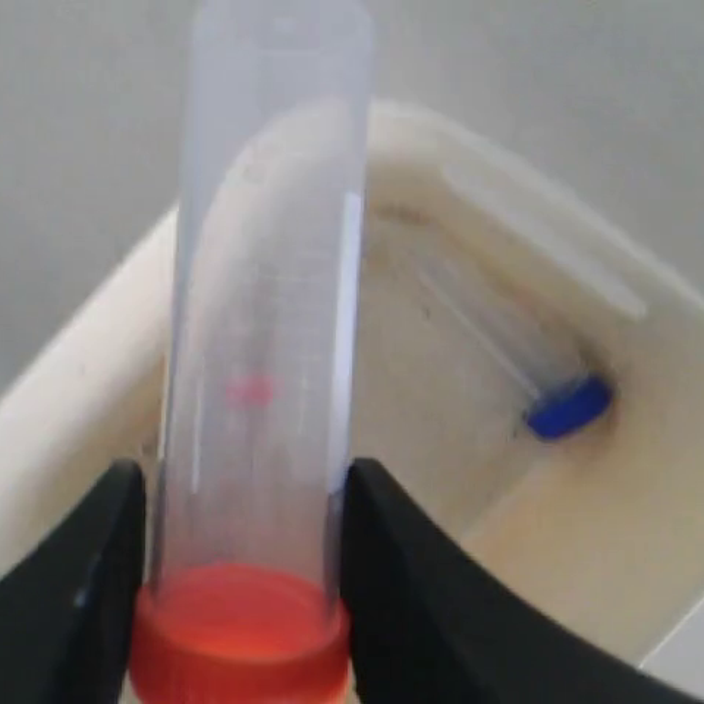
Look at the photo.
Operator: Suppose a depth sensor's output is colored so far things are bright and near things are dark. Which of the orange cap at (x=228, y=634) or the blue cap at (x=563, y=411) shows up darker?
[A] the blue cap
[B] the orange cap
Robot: B
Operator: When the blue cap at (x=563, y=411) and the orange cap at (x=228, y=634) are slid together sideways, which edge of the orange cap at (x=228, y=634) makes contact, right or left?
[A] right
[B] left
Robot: A
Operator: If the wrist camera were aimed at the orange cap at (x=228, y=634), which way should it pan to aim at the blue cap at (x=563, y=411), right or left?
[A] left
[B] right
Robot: B
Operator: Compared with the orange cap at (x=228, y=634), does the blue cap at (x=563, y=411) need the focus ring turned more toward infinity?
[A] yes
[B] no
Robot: A
